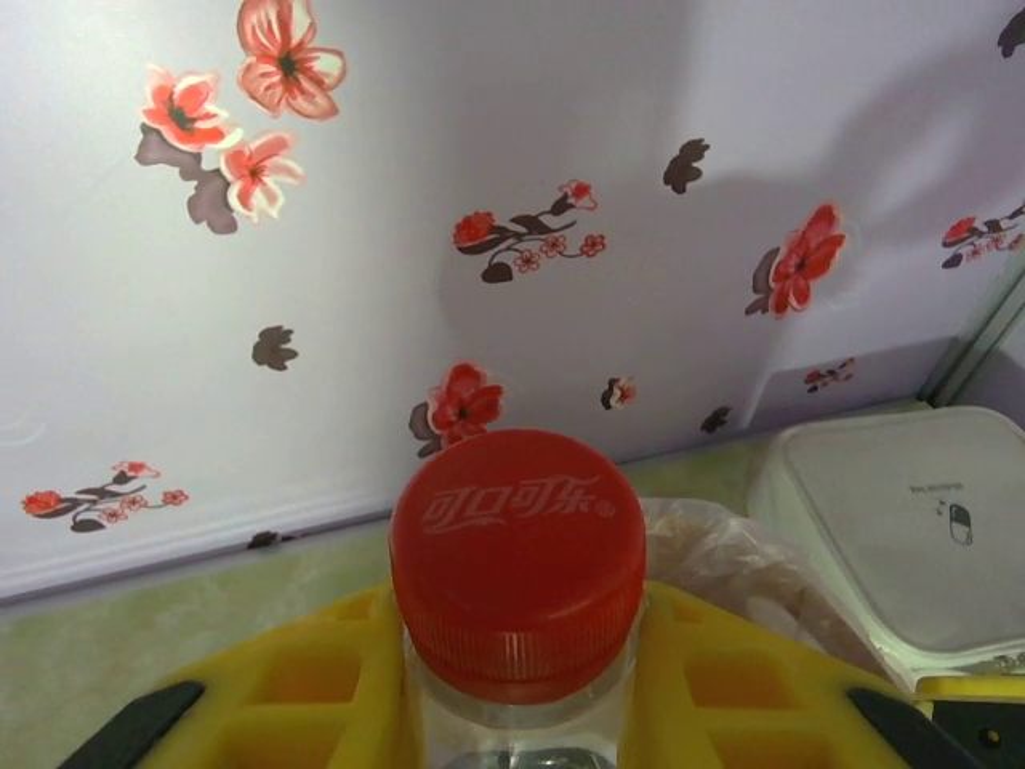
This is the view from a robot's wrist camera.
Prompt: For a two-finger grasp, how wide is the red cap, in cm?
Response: 2.9

